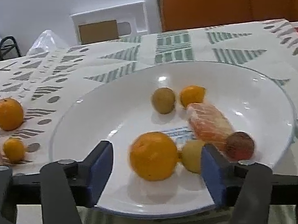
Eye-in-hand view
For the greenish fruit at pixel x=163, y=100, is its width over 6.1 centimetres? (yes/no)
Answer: No.
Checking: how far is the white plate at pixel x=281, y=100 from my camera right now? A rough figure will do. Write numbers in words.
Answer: Twenty-four centimetres.
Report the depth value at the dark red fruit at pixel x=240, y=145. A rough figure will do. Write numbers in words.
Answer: Twenty-two centimetres.
